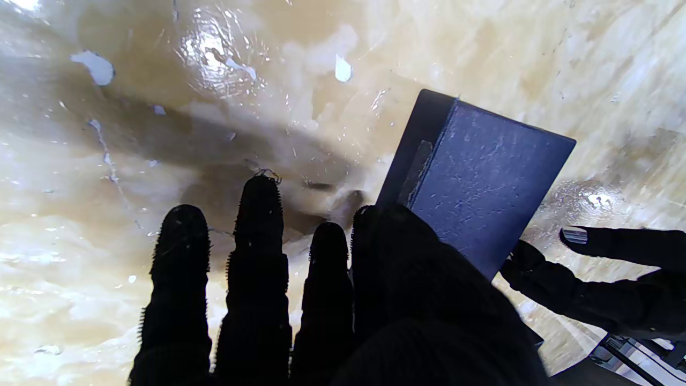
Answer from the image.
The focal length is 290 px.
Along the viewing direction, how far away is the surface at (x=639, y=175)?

33.6 cm

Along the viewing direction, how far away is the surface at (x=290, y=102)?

13.0 cm

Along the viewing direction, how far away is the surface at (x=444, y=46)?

14.9 cm

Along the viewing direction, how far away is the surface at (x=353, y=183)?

16.7 cm

